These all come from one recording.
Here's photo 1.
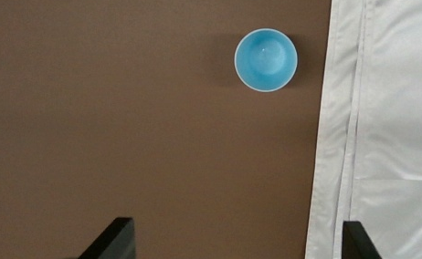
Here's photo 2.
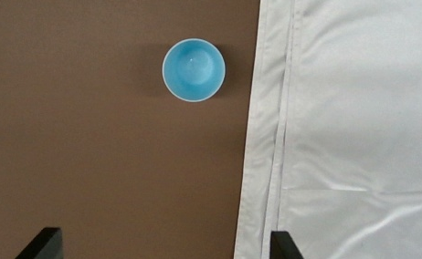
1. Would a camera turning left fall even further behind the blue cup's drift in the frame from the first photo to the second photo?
No.
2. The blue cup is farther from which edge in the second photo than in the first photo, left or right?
Right.
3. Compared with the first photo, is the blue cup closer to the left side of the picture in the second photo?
Yes.
